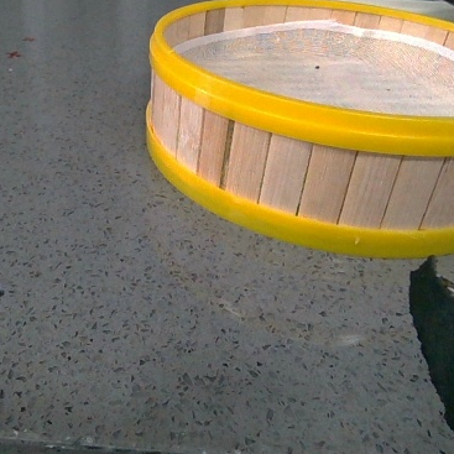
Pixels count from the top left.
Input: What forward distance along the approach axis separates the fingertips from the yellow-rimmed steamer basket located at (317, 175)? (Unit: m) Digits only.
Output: 0.104
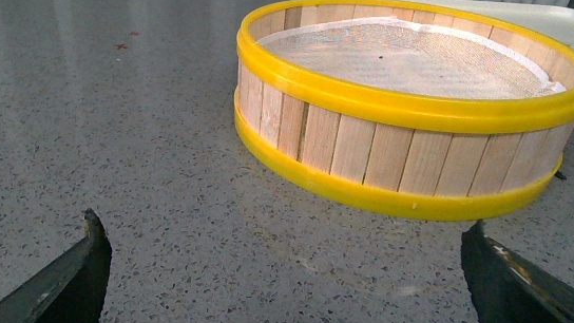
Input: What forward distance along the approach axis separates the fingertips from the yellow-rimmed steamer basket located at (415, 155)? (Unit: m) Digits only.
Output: 0.099
